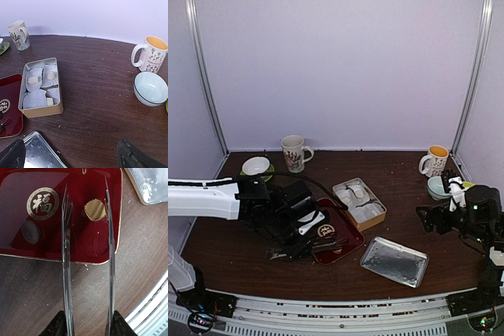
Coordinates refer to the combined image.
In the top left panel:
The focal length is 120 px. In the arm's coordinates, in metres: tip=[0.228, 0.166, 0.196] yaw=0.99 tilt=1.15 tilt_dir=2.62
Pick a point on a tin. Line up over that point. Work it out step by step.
Tin: at (40, 112)
Where the gripper would land: (80, 161)
Gap right in the picture ≈ -0.097 m
Gap up in the picture ≈ 0.122 m
Picture right, in the arm's axes = (cos(yaw), sin(yaw)) = (cos(0.99), sin(0.99)) = (0.549, 0.836)
Picture up, in the arm's axes = (-sin(yaw), cos(yaw)) = (-0.836, 0.549)
Move = gap right × picture right + gap up × picture up = -0.097 × (0.549, 0.836) + 0.122 × (-0.836, 0.549) = (-0.155, -0.014) m
Target = tip + move = (0.228, 0.166) + (-0.155, -0.014) = (0.073, 0.152) m
Distance to move = √((-0.155)² + (-0.014)²) = 0.156 m
Lined up before the move (within 0.02 m)? 0.156 ≥ 0.02, so no
